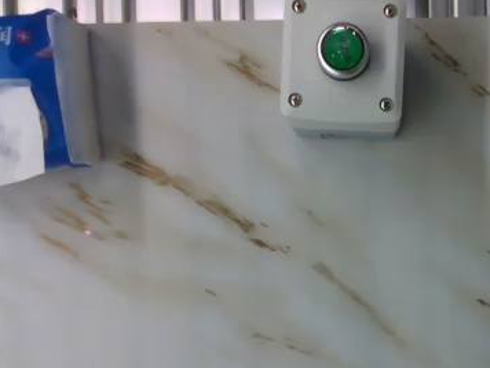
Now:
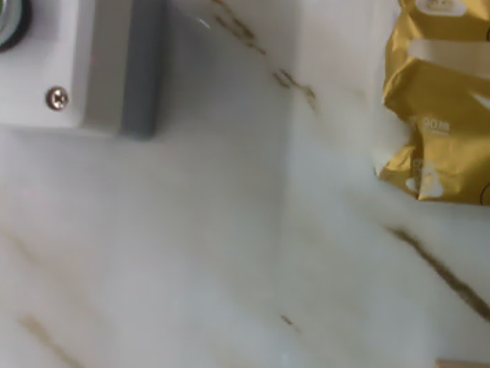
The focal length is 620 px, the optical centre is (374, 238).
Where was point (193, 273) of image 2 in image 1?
[427, 226]
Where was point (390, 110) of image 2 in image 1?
out of view
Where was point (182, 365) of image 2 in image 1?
[424, 290]
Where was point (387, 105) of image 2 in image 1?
out of view
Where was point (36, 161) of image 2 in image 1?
[320, 158]
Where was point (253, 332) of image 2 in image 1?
[471, 264]
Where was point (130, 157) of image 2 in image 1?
[381, 151]
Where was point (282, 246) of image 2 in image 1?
[486, 202]
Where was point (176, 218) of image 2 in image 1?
[414, 189]
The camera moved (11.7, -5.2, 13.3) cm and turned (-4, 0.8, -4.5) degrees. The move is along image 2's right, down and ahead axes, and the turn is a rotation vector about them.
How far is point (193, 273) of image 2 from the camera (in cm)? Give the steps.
Same point in image 1: (427, 226)
Lens distortion: small
Corrected for the turn = (427, 226) rotated by (4, -0.8, 4.5) degrees = (421, 187)
Disparity in x = 421 - 193 = 228 px
Pixels from centre = 421 - 374 = 47 px
Depth = (focal length * move right - pixels from centre * move ahead) / disparity = (620 * 11.7 - 47 * 13.3) / 228 = (7254 - 625.1) / 228 = 6628.9 / 228 = 29.1 cm
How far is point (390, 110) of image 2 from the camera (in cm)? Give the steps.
Same point in image 1: out of view, so can't triangulate
Depth ~ 24.6 cm
